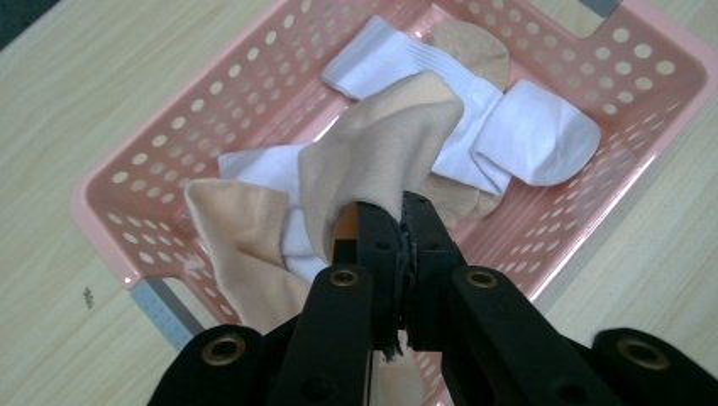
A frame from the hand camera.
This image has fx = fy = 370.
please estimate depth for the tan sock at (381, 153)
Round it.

About 0.12m.

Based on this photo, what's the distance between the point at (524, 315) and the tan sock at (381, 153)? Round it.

It comes to 0.07m.

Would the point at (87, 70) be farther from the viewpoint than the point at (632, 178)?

yes

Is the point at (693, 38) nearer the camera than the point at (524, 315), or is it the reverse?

The point at (524, 315) is in front.

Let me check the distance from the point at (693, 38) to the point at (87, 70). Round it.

They're about 0.42m apart.

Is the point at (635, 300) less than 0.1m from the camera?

no

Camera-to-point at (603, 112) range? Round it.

Maybe 0.26m.

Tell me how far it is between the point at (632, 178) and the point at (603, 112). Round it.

About 0.10m.

